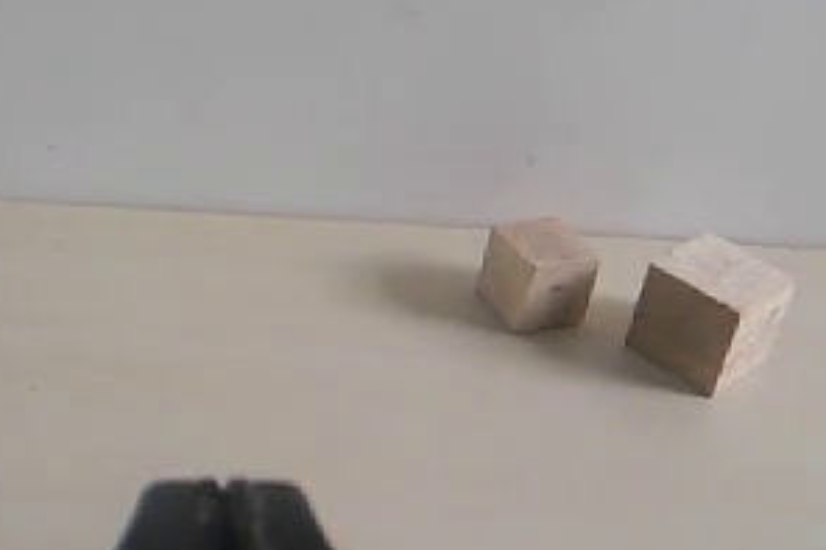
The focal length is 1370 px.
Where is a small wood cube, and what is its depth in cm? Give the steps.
Pixel: (712, 300)
Edge pixels: (673, 372), (744, 249)
Size in the image = sqrt((744 - 673)^2 + (372 - 249)^2) = 142 px
Actual size ≈ 6.9 cm
Distance from the camera = focal length * actual size / size in the image = 1370 * 6.9 / 142 = 66.6 cm
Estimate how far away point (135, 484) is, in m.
0.56
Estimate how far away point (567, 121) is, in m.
0.72
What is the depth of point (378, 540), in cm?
54.5
